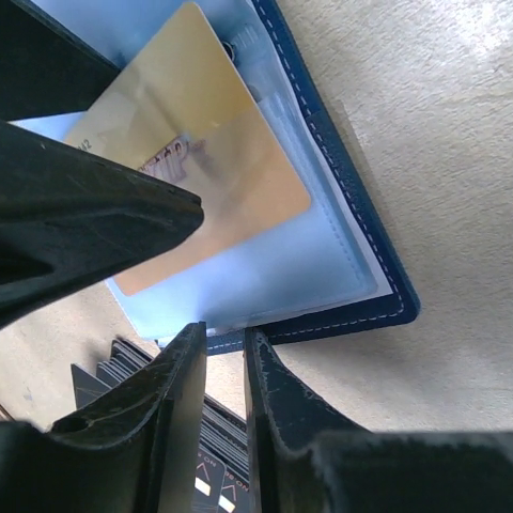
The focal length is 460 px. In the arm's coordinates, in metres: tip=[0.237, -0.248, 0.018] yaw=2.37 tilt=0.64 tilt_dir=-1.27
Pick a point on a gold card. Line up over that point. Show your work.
Gold card: pixel (174, 123)
Spot straight below the gripper: (226, 334)
Gap right in the image: about -0.013 m
Gap up in the image: about 0.067 m
Image right, in the arm's axes = (cos(yaw), sin(yaw)) = (cos(2.37), sin(2.37)) = (-0.717, 0.697)
Image up, in the arm's axes = (-sin(yaw), cos(yaw)) = (-0.697, -0.717)
Move = gap right * image right + gap up * image up = -0.013 * (-0.717, 0.697) + 0.067 * (-0.697, -0.717) = (-0.037, -0.057) m
New position = tip + move = (0.237, -0.248) + (-0.037, -0.057) = (0.200, -0.305) m
Length of the move = sqrt((-0.037)^2 + (-0.057)^2) = 0.068 m
Lined up already (within 0.02 m)? 0.068 >= 0.02, so no
